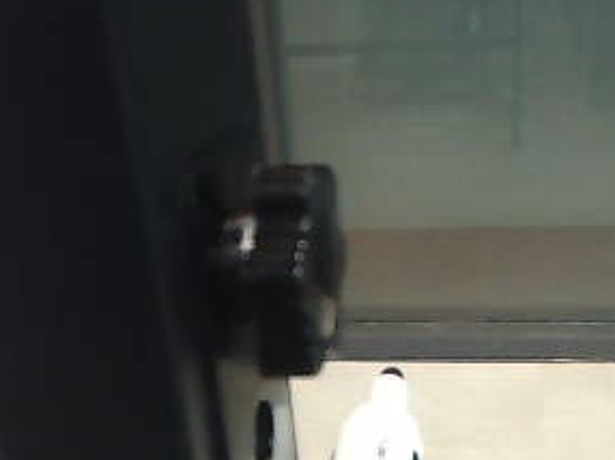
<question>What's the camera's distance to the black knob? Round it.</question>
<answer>Around 9 centimetres</answer>
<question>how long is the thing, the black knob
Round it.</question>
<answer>Around 2 centimetres</answer>
